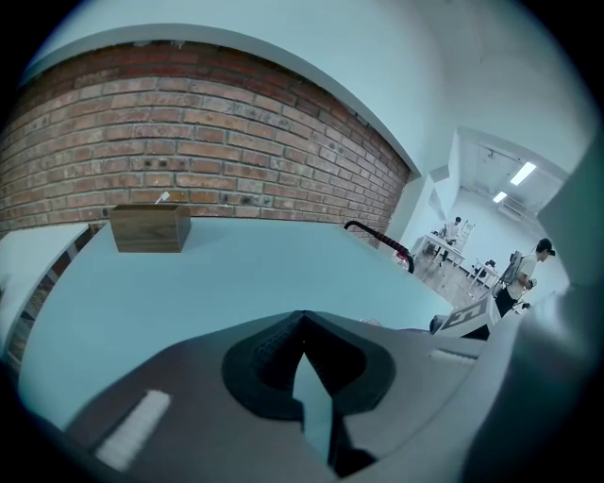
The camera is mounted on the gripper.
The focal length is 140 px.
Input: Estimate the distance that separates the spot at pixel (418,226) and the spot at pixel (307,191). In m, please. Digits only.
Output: 2.559
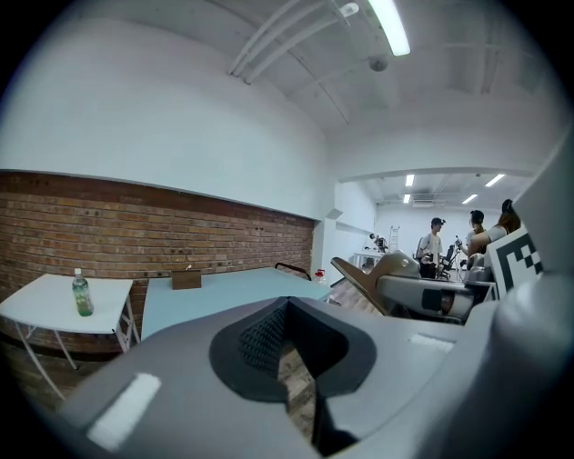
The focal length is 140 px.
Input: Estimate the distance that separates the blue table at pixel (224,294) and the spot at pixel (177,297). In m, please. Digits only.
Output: 0.278
